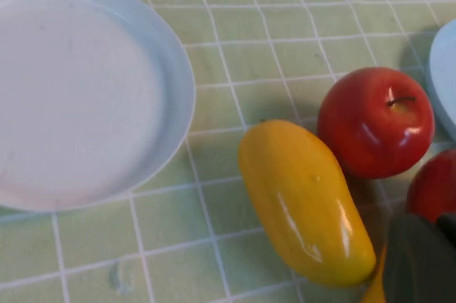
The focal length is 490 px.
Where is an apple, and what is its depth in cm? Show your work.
Location: (375, 116)
Edge pixels: (343, 77), (411, 166)
Apparent size = √((411 − 343)² + (166 − 77)²) = 112 px
Actual size ≈ 7.9 cm
Distance = focal length × actual size / apparent size = 490 × 7.9 / 112 = 34.6 cm
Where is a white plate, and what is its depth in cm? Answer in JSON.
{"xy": [88, 77], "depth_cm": 36.5}
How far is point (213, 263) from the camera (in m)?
0.327
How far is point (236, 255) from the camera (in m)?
0.333
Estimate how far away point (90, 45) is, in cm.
37.9
